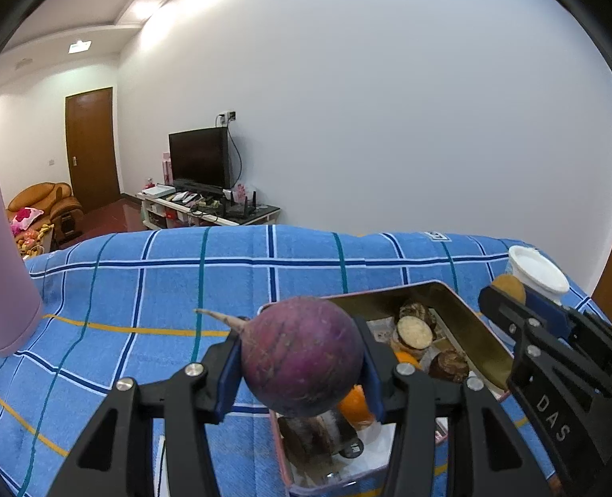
**What distance is pixel (104, 258) from the camera at?**
0.236 m

**What distance is pixel (331, 173) from the camera at?**
1.304 m

**What distance is pixel (455, 165) from the camera at?**
0.927 m

**What distance is pixel (418, 266) from the camera at?**
0.277 m

